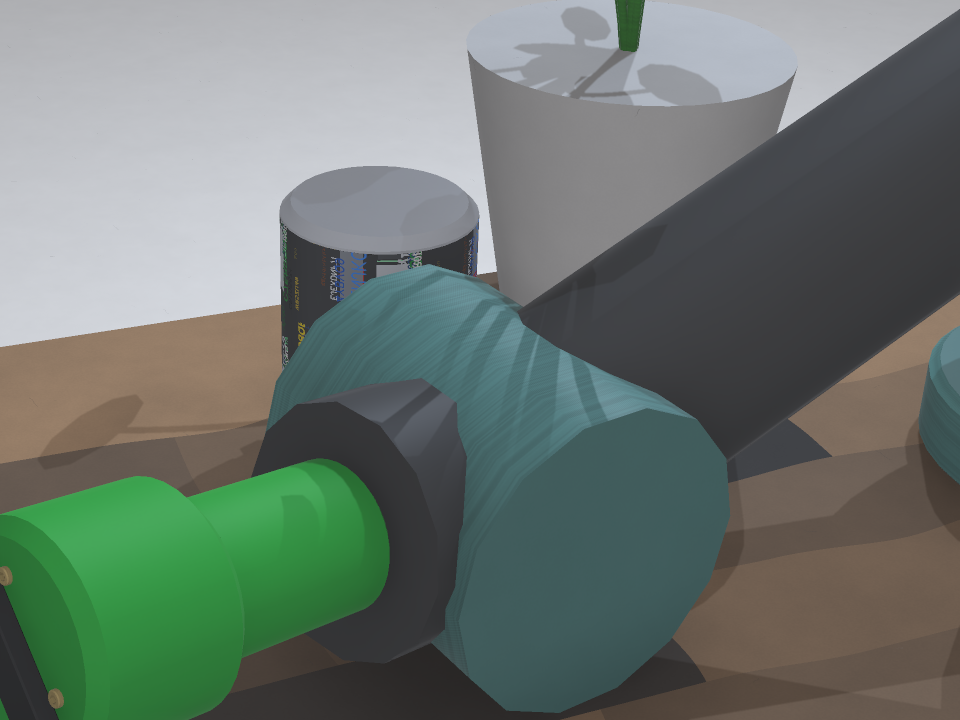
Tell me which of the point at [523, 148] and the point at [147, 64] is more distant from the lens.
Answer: point at [147, 64]
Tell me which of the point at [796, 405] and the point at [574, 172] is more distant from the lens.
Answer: point at [574, 172]
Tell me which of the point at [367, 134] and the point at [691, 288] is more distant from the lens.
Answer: point at [367, 134]
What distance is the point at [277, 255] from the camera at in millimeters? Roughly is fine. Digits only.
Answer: 2666
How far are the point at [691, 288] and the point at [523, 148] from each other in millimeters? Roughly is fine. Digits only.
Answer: 184
